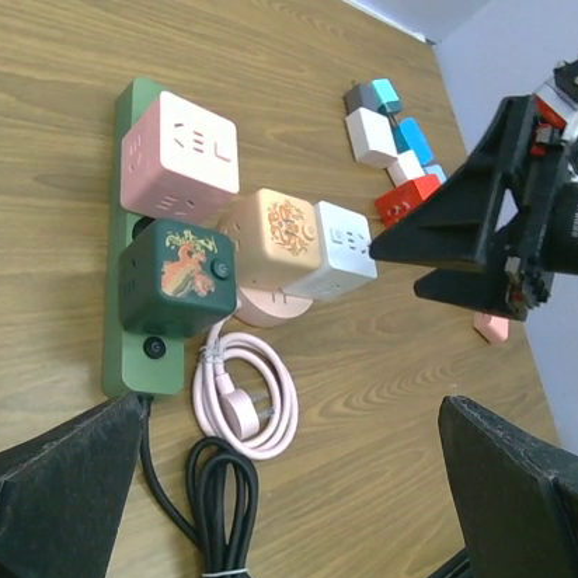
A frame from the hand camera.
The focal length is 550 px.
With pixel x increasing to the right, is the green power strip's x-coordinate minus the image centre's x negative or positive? negative
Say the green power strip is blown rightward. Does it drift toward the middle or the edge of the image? the middle
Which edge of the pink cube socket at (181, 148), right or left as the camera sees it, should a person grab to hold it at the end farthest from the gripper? left
